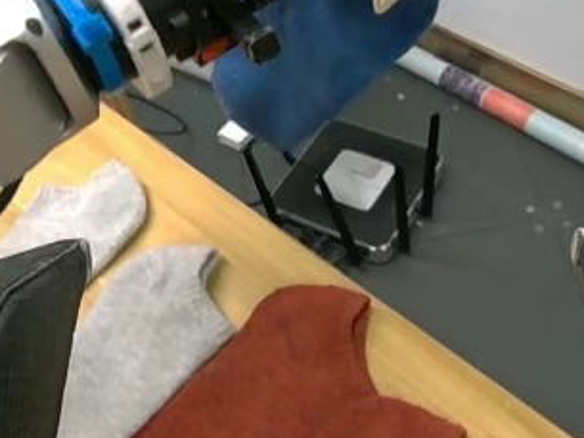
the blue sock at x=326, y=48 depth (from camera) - 33.8 cm
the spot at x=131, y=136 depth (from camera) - 54.2 cm
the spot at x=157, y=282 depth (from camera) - 44.7 cm
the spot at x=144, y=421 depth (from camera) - 39.1 cm
